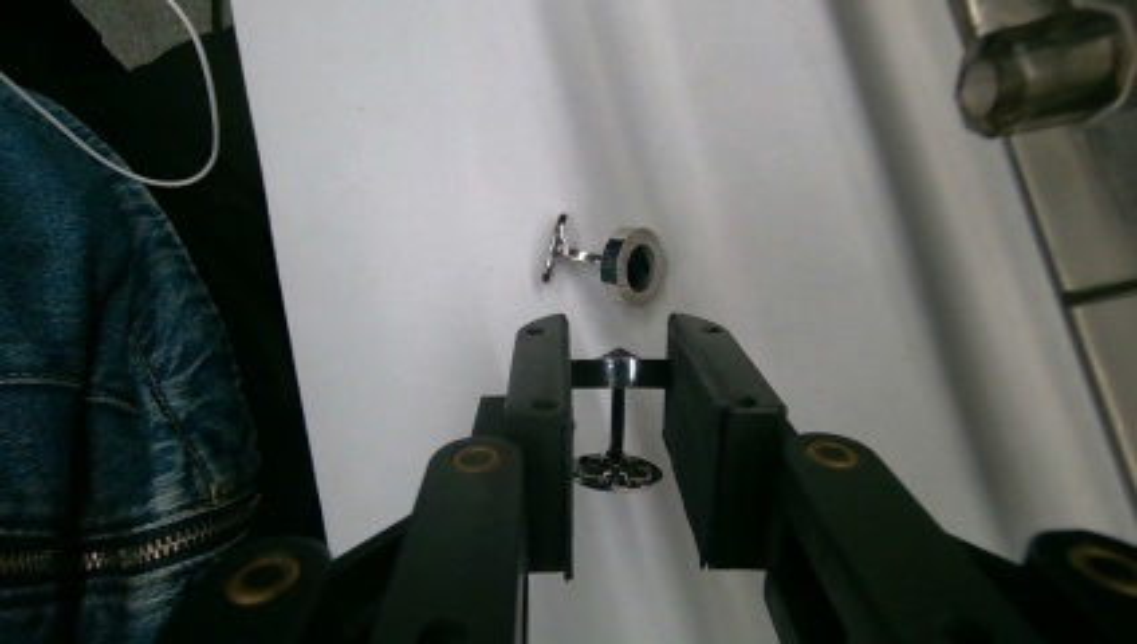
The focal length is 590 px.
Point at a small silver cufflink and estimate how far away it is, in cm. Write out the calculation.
Position in the image: (634, 261)
Edges: (550, 242), (663, 273)
Size in the image = √((663 − 550)² + (273 − 242)²) = 117 px
Real size ≈ 2.8 cm
Depth = focal length × real size / size in the image = 590 × 2.8 / 117 = 14.1 cm
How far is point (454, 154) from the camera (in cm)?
14.8
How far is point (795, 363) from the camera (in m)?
0.138
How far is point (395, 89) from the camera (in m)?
0.151
